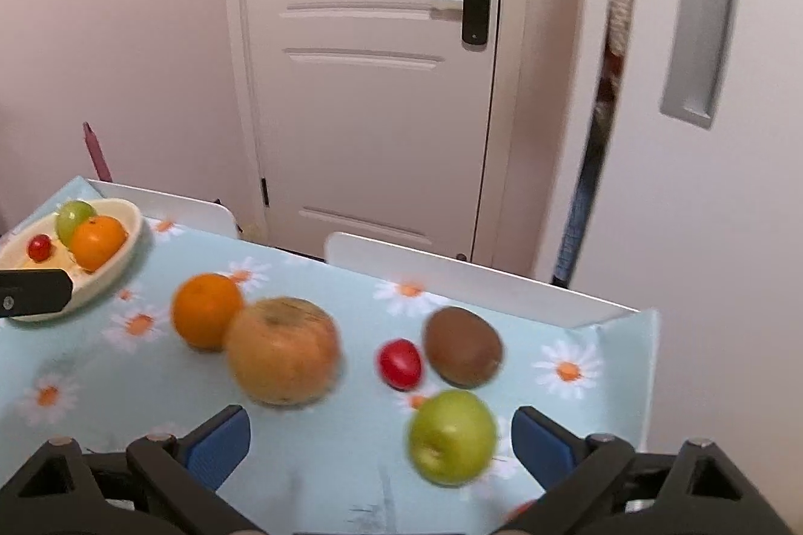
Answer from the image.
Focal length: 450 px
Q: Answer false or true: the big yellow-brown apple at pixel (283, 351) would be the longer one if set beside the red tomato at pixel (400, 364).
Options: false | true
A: true
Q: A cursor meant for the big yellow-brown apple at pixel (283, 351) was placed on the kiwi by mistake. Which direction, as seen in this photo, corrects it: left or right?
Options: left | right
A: left
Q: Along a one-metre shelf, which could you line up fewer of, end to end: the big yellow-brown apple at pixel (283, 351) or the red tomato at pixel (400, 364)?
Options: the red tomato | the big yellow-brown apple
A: the big yellow-brown apple
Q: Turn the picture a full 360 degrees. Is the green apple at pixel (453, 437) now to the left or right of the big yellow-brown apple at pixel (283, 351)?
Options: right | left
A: right
